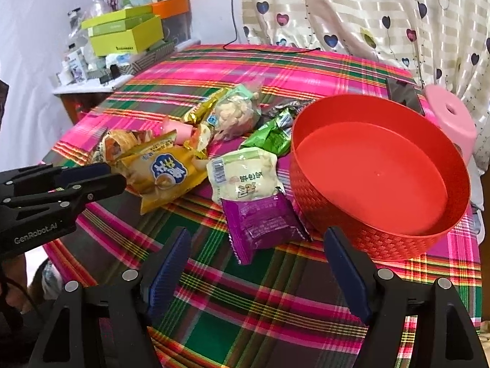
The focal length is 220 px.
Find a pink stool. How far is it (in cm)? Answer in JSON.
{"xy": [434, 93], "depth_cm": 50.6}
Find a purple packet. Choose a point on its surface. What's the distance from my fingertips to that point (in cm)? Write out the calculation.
Where the fingertips would meet: at (258, 231), depth ≈ 12.9 cm
Purple packet: at (261, 223), depth ≈ 17.7 cm
Ahead = object depth − fingertip depth = 17.7 − 12.9 = 4.8 cm
Right of the fingertips ≈ 0.3 cm
Down from the fingertips ≈ 0.7 cm
Total distance = √(ahead² + right² + down²) = √(4.8² + 0.3² + 0.7²) = 4.9 cm
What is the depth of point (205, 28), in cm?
81.6
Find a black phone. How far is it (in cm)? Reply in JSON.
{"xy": [400, 91], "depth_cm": 39.1}
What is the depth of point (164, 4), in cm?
61.6
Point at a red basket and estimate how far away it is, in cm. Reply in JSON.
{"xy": [384, 244], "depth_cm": 14.6}
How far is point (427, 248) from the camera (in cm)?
14.5
